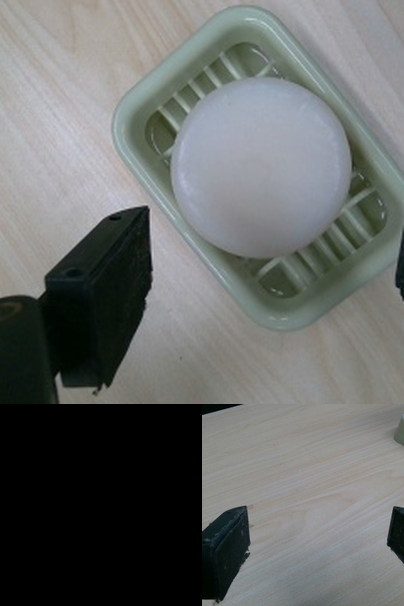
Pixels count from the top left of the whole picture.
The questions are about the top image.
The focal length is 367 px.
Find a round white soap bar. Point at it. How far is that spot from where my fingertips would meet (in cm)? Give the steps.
Where the fingertips would meet: at (267, 230), depth: about 11.2 cm
Round white soap bar: at (261, 165), depth: about 12.4 cm
Forward = object depth - fingertip depth = 12.4 - 11.2 = 1.2 cm
Right of the fingertips: about -0.1 cm
Down from the fingertips: about -2.1 cm
Total distance = sqrt(forward^2 + right^2 + down^2) = sqrt(1.2^2 + (-0.1)^2 + (-2.1)^2) = 2.4 cm
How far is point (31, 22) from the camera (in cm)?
18.0
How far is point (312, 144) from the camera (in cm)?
12.2
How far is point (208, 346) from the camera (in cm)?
18.6
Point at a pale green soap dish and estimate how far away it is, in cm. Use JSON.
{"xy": [137, 127], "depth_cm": 14.8}
